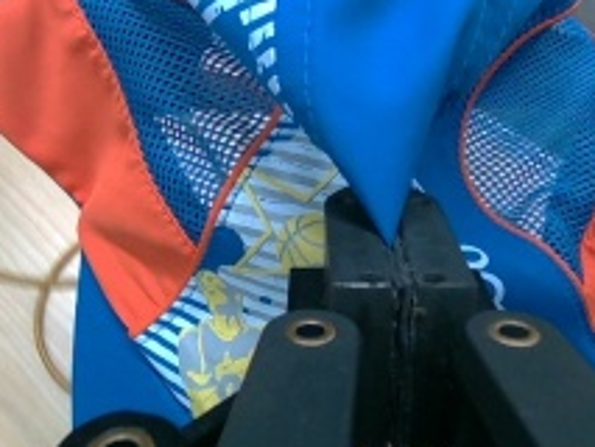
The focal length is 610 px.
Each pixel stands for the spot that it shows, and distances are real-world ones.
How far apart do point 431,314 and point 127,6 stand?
87 millimetres

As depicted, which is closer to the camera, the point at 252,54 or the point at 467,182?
the point at 252,54

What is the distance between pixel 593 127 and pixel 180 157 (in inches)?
3.48

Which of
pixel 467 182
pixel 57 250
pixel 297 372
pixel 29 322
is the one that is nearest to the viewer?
pixel 297 372

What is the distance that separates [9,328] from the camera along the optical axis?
17.48 inches

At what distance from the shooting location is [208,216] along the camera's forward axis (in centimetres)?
12.9

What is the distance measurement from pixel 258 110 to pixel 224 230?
26 millimetres

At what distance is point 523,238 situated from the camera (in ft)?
0.391

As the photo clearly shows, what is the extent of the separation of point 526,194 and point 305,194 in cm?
4.6

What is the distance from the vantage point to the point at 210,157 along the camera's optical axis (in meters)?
0.128

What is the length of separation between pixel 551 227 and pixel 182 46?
0.083 meters

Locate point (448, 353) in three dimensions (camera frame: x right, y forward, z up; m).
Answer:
(0.020, 0.080, -0.017)

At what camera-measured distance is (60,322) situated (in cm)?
44.8

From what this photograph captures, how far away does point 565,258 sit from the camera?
12.0 centimetres

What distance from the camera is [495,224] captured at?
12.1 centimetres

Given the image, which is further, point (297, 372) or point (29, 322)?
point (29, 322)

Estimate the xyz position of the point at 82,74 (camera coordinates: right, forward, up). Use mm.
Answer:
(-45, 128, 31)

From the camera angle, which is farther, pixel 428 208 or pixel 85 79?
pixel 85 79

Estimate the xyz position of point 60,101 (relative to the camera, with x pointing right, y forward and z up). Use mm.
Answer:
(-51, 132, 26)

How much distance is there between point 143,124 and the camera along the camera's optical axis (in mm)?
129

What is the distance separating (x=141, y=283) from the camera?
0.442ft

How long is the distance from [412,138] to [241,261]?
0.159 feet

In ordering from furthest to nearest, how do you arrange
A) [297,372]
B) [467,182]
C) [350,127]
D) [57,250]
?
[57,250], [467,182], [350,127], [297,372]
